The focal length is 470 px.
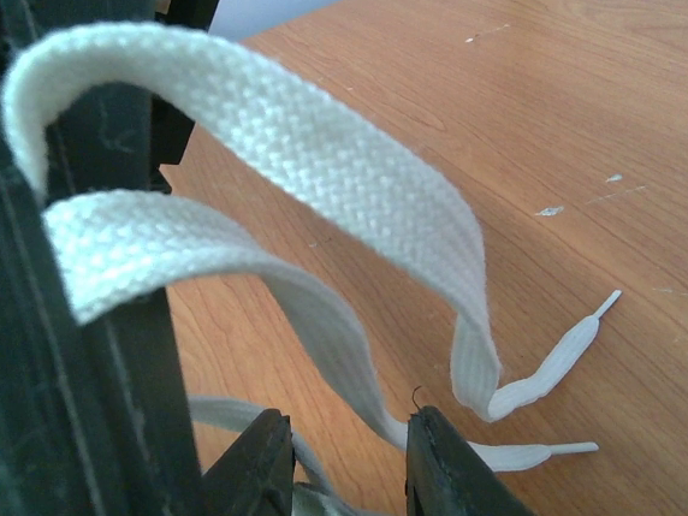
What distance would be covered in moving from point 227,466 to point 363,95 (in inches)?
13.21

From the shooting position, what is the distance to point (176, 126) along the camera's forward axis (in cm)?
11.2

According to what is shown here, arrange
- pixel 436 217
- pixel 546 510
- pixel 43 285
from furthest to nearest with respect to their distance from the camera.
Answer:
pixel 546 510 → pixel 436 217 → pixel 43 285

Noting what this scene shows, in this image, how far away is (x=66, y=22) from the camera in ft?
0.16

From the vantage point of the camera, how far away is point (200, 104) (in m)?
0.04

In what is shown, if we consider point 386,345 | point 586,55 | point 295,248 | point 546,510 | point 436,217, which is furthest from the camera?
point 586,55

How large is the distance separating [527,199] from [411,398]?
0.405 ft

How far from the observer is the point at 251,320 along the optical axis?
22.5 cm

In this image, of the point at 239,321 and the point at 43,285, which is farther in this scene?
the point at 239,321

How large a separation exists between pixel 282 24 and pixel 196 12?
48.4 cm

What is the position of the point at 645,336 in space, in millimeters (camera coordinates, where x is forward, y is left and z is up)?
(172, -112, -29)

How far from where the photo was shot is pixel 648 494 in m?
0.14

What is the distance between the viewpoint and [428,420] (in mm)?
80

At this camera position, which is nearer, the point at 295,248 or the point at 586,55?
the point at 295,248

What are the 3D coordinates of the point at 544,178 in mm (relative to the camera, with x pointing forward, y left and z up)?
(247, -105, 42)

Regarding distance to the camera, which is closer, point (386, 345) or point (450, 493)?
point (450, 493)

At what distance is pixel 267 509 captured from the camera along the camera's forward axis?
0.226ft

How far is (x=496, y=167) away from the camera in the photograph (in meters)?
0.26

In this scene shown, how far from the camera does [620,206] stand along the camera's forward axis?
0.724ft

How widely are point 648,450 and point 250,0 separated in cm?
58.2

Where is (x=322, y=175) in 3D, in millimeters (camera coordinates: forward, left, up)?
(49, 2, 9)

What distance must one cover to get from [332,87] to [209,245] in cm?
36.5

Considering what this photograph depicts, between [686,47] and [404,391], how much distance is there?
29.7cm
